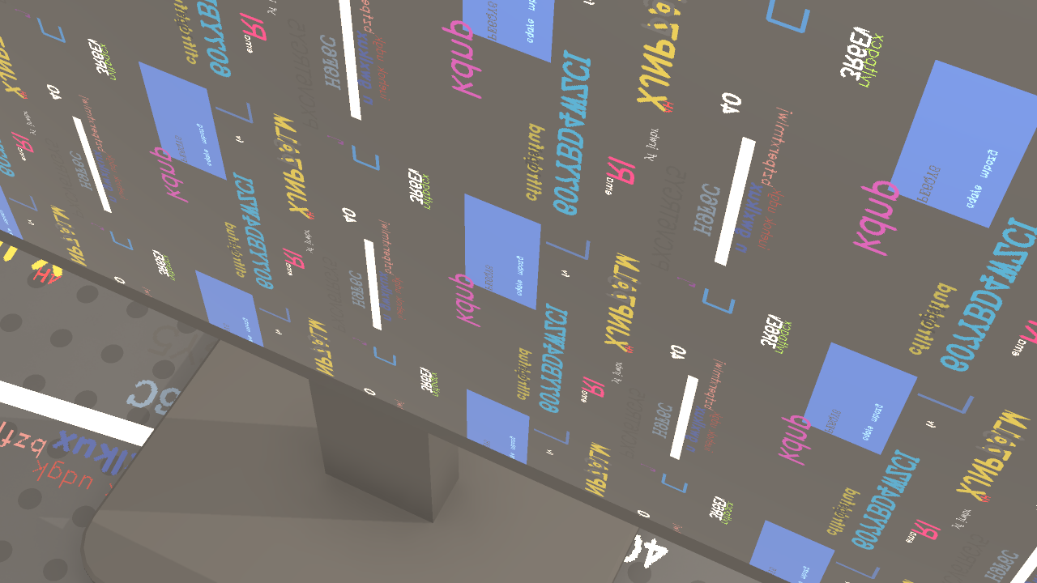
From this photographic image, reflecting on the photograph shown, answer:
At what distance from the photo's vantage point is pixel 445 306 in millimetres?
495

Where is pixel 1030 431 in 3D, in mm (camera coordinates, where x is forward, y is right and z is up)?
(404, 137, -37)

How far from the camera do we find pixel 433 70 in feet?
1.316

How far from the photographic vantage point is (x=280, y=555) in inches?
25.94

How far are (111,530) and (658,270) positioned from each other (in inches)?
13.49

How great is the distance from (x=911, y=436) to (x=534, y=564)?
0.263m

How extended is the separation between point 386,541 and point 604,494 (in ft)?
0.496

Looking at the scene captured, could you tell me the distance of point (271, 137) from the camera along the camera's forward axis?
0.464 meters

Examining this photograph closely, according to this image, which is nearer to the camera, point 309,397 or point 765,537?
point 765,537

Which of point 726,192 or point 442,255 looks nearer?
point 726,192

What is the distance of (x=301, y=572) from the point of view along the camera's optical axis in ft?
2.147

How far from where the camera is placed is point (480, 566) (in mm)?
658

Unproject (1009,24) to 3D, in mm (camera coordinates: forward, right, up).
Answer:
(304, 99, 54)

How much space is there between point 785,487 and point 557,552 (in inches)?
7.76

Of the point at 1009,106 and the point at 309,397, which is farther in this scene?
the point at 309,397

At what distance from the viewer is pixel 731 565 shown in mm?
546

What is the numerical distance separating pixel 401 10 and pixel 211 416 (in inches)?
13.89

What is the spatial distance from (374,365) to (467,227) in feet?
0.382

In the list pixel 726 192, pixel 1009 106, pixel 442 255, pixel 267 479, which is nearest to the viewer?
pixel 1009 106

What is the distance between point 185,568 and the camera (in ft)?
2.146

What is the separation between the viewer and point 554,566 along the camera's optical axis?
2.162 feet

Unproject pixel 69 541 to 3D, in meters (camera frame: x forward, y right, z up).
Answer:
(0.671, -0.200, -0.111)

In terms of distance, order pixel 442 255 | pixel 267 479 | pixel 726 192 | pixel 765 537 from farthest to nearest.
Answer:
pixel 267 479
pixel 765 537
pixel 442 255
pixel 726 192
